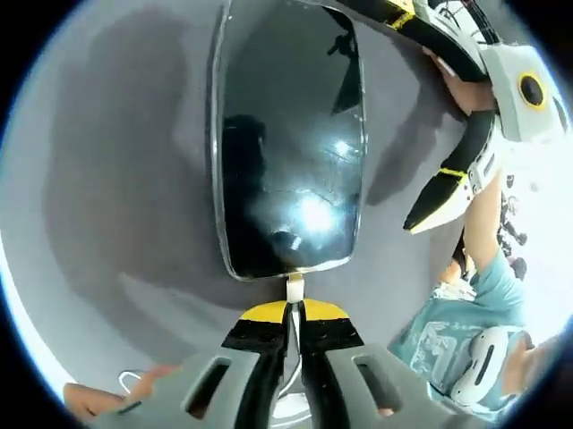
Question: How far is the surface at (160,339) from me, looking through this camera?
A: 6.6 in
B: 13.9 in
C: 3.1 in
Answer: C

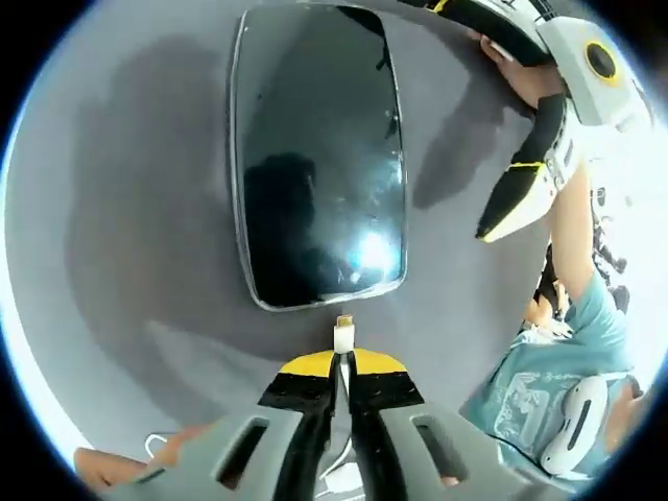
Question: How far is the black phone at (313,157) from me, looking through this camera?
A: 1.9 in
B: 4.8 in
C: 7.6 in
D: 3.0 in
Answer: D

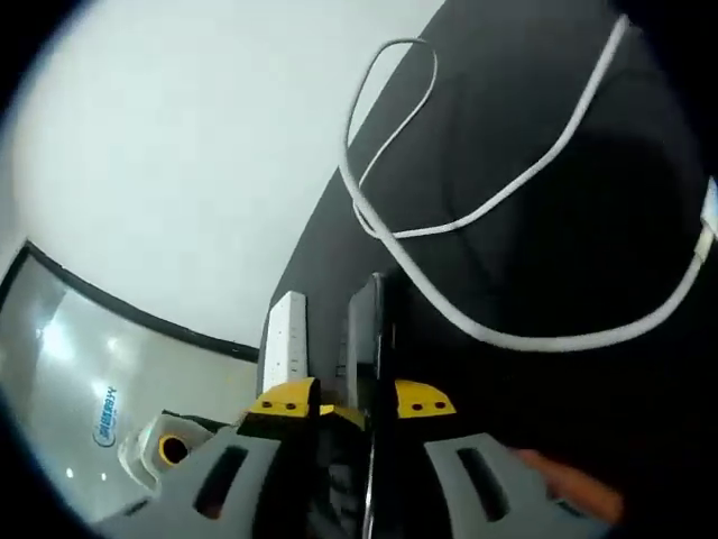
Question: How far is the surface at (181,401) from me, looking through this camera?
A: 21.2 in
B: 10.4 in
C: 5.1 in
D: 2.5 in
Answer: A

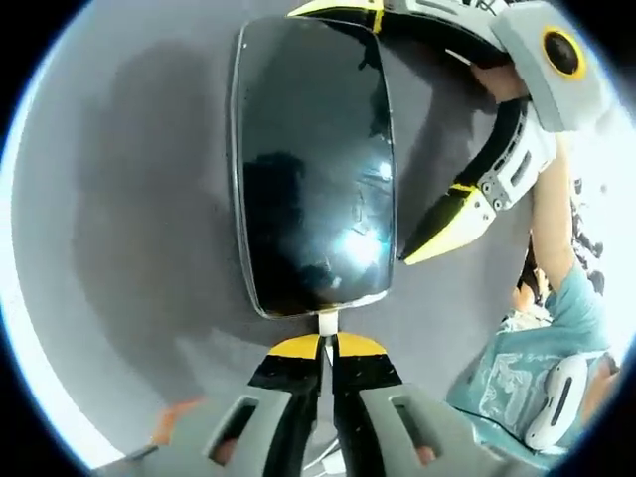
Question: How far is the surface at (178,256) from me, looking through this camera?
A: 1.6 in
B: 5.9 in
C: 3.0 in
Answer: C

